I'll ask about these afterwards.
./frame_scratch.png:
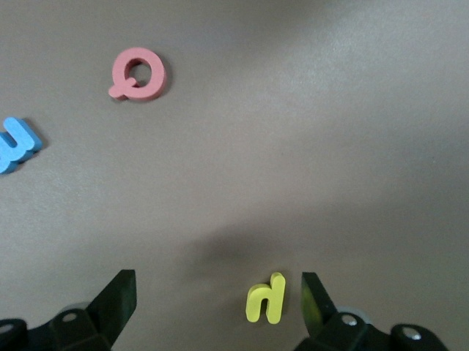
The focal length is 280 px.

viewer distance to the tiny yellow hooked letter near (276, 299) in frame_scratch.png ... 19cm
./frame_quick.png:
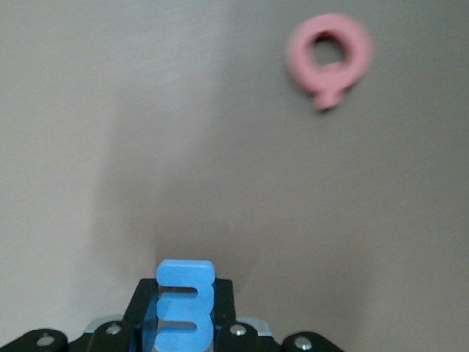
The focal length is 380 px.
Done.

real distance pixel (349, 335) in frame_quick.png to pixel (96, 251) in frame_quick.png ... 12cm
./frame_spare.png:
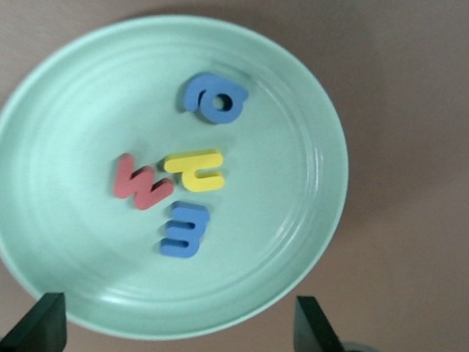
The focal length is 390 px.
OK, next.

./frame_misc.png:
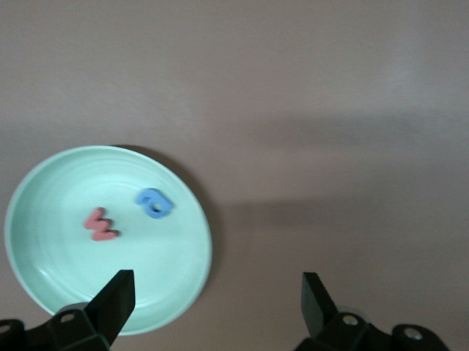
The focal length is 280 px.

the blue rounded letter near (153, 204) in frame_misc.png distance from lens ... 29cm
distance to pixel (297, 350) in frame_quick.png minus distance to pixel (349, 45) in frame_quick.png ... -5cm
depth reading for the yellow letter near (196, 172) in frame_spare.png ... 23cm
